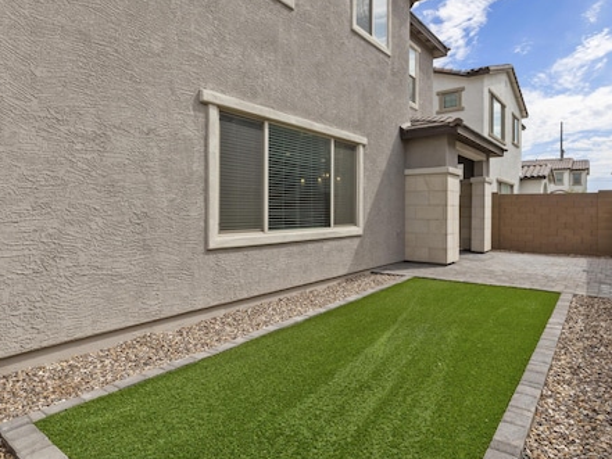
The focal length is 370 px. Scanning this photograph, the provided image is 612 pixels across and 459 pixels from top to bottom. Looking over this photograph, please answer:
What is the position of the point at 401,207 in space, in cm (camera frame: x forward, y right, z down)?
(1000, 269, -63)

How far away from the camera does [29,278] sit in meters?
3.92

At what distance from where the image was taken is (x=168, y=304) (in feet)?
16.5

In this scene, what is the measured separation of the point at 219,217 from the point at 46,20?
2.94 metres

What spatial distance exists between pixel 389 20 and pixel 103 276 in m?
9.06

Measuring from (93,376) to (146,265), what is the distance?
1352 millimetres

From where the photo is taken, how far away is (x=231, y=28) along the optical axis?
221 inches

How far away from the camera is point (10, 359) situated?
12.7 feet

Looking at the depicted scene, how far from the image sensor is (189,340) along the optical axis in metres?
4.82

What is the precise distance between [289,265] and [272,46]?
3.84 metres

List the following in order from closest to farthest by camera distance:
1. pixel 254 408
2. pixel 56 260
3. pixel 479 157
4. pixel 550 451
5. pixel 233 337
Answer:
pixel 550 451
pixel 254 408
pixel 56 260
pixel 233 337
pixel 479 157

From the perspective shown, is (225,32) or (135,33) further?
(225,32)

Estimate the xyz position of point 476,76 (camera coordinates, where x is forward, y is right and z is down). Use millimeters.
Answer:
(15828, 7781, -6934)

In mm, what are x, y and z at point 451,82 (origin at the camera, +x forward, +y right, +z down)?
(16632, 6945, -6979)

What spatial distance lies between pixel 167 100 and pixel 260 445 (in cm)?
416

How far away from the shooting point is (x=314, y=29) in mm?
7100

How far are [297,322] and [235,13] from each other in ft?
15.7

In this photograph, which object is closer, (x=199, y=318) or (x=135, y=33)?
(x=135, y=33)

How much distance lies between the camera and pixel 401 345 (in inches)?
172

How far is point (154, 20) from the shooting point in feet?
15.5

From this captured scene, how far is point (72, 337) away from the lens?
423 centimetres

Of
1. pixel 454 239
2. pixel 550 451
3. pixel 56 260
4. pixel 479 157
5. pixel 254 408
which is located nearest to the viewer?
pixel 550 451

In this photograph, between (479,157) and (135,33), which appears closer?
(135,33)
